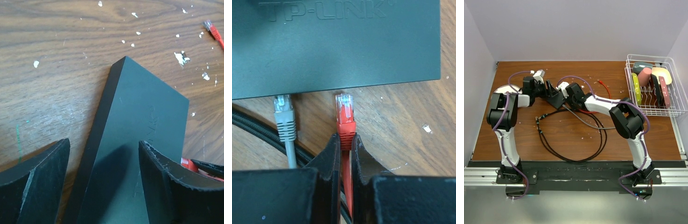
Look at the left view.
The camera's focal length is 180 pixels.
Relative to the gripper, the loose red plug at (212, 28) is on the right.
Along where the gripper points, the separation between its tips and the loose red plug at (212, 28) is 24.8 cm.
